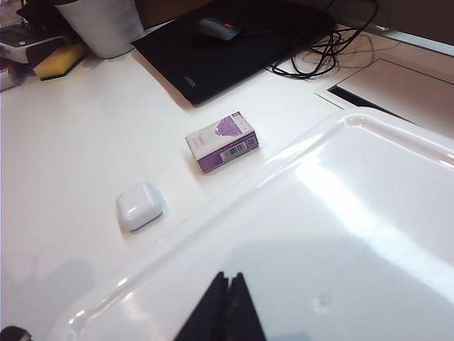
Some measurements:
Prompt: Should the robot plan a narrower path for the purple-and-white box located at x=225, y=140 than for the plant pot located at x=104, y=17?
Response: yes

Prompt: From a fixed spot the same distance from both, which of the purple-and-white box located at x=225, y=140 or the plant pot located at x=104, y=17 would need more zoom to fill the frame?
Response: the purple-and-white box

